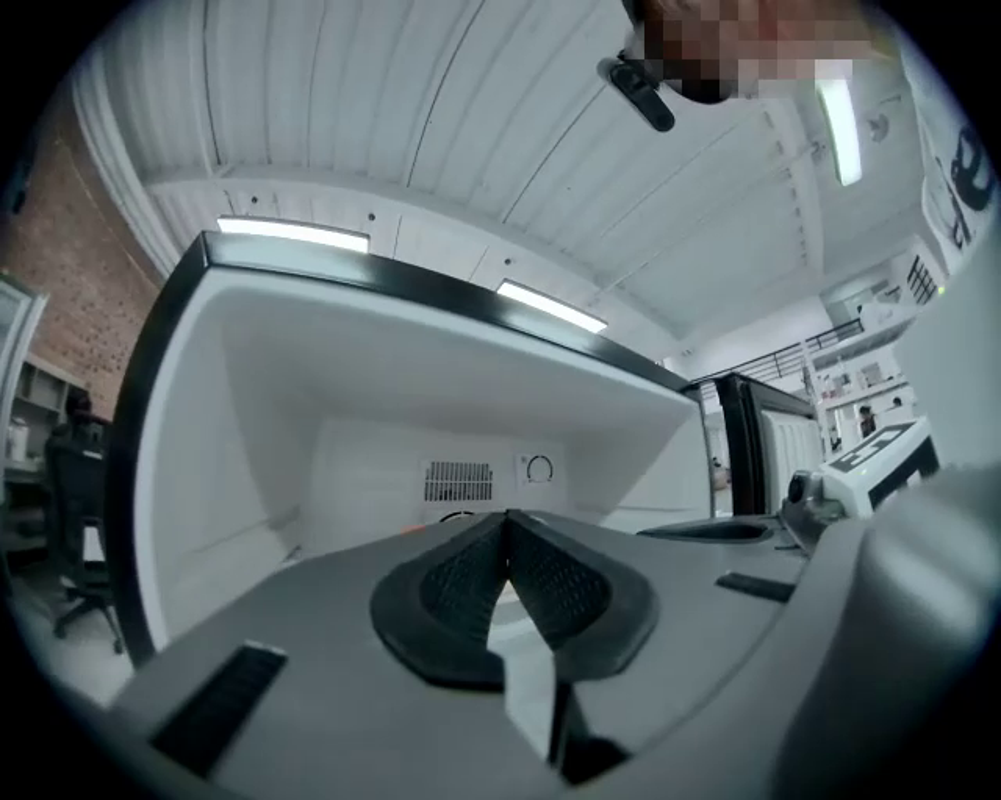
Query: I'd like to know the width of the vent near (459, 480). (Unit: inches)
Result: 2.0 inches
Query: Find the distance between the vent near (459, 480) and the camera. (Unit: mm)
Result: 279 millimetres
